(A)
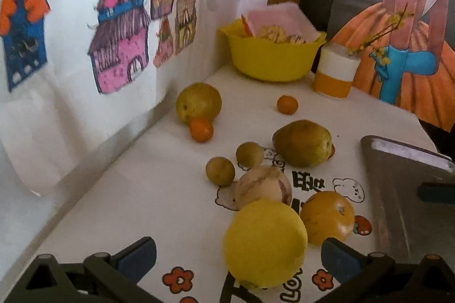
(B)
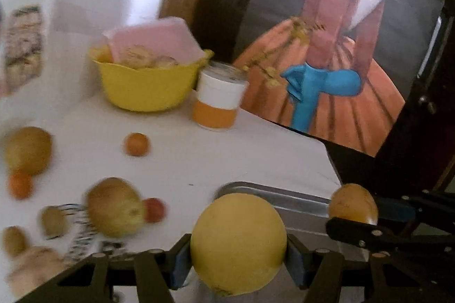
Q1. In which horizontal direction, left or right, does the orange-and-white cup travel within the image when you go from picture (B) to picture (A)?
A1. Right

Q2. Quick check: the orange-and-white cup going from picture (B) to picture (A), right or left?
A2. Right

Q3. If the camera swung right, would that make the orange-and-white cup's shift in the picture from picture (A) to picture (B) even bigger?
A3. Yes

